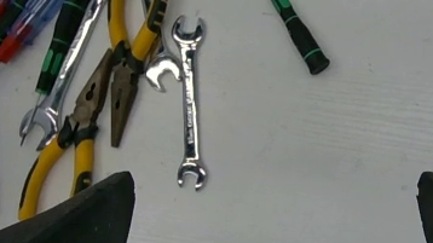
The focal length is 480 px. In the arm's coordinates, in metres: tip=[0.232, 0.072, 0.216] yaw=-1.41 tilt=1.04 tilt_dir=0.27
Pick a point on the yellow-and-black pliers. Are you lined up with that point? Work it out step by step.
Yellow-and-black pliers: pixel (98, 102)
Going straight down, the gripper lands at: (331, 192)
Gap right in the picture: about -0.197 m
Gap up in the picture: about 0.080 m
Picture right, in the arm's axes = (cos(yaw), sin(yaw)) = (cos(-1.41), sin(-1.41)) = (0.160, -0.987)
Picture up, in the arm's axes = (-sin(yaw), cos(yaw)) = (0.987, 0.160)
Move = gap right * picture right + gap up * picture up = -0.197 * (0.160, -0.987) + 0.080 * (0.987, 0.160) = (0.047, 0.207) m
New position = tip + move = (0.232, 0.072) + (0.047, 0.207) = (0.279, 0.279) m
Length of the move = sqrt(0.047^2 + 0.207^2) = 0.212 m
Lined up (within 0.02 m)? 0.212 >= 0.02, so no
